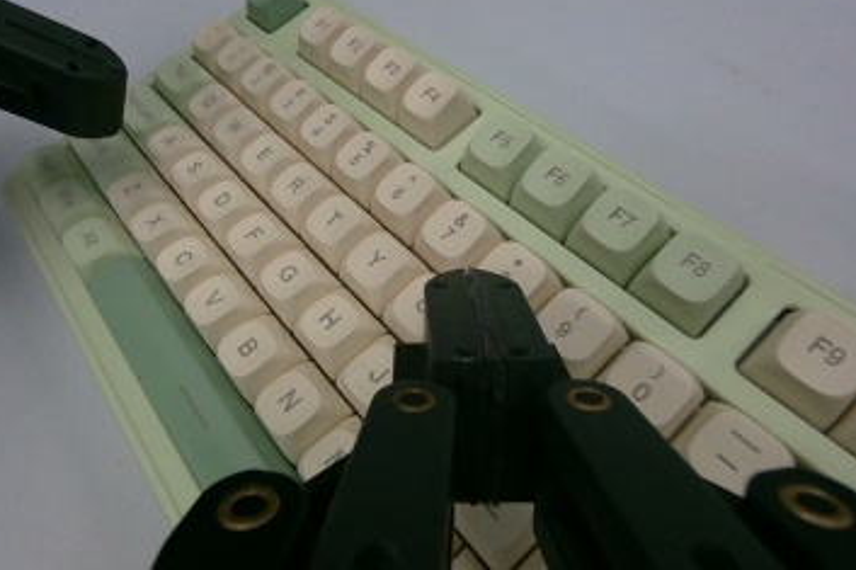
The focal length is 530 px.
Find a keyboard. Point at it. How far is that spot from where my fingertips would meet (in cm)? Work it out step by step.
Where the fingertips would meet: at (462, 319), depth ~ 11.2 cm
Keyboard: at (321, 173), depth ~ 15.4 cm
Ahead = object depth - fingertip depth = 15.4 - 11.2 = 4.2 cm
Right of the fingertips ~ -3.8 cm
Down from the fingertips ~ -3.9 cm
Straight-line distance = sqrt(ahead**2 + right**2 + down**2) = sqrt(4.2**2 + (-3.8)**2 + (-3.9)**2) = 6.9 cm
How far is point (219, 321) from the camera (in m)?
0.14
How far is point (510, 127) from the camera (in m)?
0.14
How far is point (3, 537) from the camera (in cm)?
14.5
